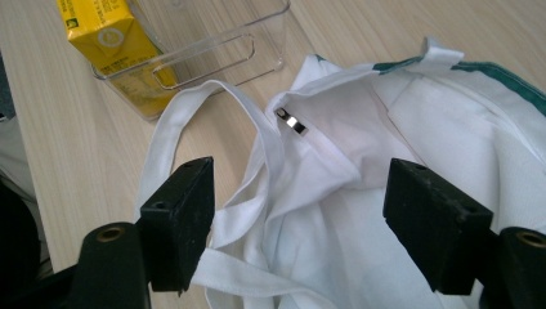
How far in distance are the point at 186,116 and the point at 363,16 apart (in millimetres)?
225

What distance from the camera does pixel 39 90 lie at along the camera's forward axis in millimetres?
281

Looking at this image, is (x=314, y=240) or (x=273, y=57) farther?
(x=273, y=57)

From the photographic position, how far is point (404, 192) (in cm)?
8.8

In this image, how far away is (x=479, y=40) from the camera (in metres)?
0.303

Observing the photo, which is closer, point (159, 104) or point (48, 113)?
point (159, 104)

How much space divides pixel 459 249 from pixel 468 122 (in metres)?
0.196

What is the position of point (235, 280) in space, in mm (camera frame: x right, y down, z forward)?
(-25, 82, 182)

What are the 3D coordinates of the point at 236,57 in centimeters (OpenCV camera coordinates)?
(-3.2, -8.6, 24.9)

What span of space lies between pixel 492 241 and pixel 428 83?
7.60 inches

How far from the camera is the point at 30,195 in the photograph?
1.151 feet

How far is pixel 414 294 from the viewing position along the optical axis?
0.219m

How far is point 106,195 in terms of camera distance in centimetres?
24.8

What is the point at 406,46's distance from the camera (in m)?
0.300

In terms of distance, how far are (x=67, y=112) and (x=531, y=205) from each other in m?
0.390

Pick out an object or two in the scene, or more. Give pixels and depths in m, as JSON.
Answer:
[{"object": "bag", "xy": [359, 193], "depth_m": 0.244}]

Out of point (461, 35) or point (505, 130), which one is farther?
point (461, 35)

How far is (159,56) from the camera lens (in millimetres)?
199
